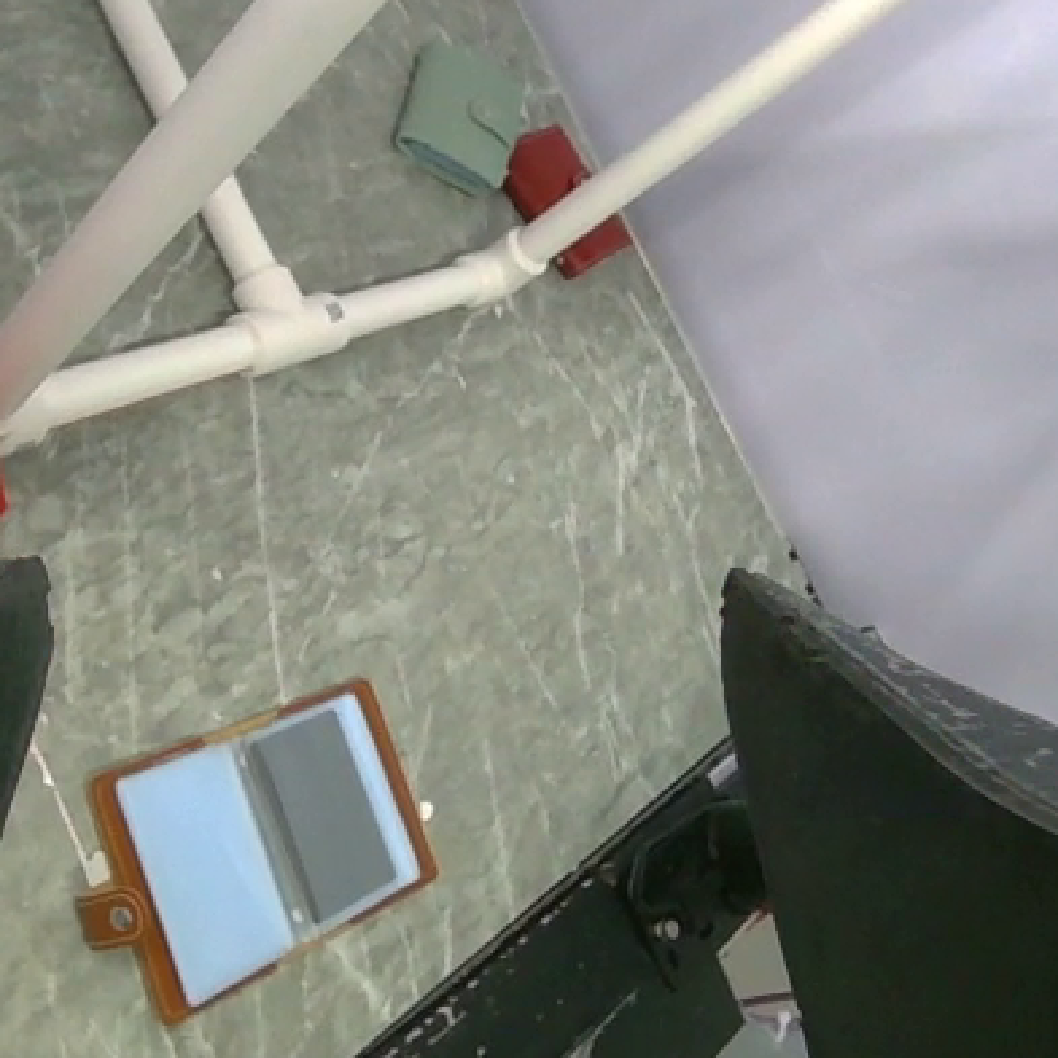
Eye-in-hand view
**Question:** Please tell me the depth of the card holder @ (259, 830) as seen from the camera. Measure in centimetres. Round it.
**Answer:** About 52 cm.

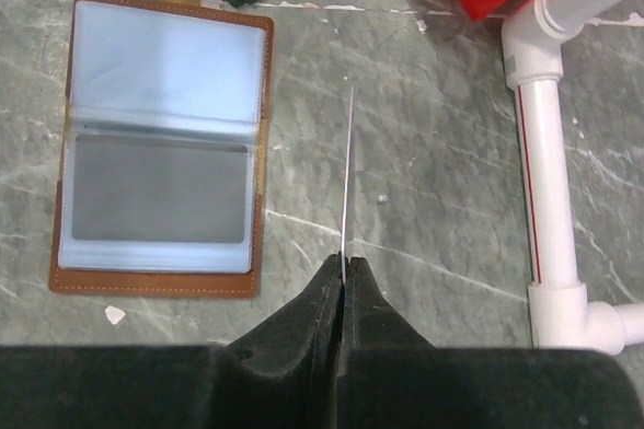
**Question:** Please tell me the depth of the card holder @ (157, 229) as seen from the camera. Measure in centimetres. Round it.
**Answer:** About 25 cm.

